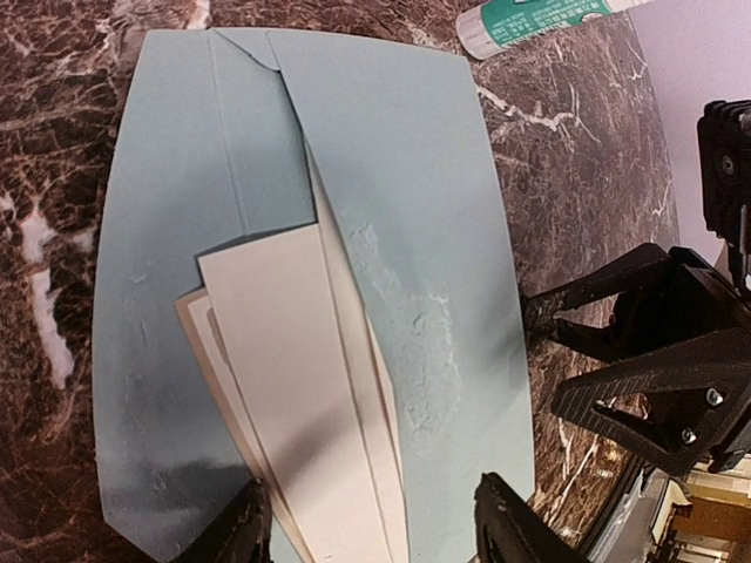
Prompt: How far ahead, along the approach direction, is the envelope at [225, 106] from the gripper fingers?
Response: 3.9 centimetres ahead.

Prompt: Left of the end effector or right of it, where's the glue stick?
Response: The glue stick? right.

Prompt: Can you confirm the jaws are lined up with the envelope at [225, 106] to within 5 centimetres?
Response: No

Prompt: Moving forward 4.6 centimetres along where it's aimed, does the hand stay short of the glue stick?
Response: Yes

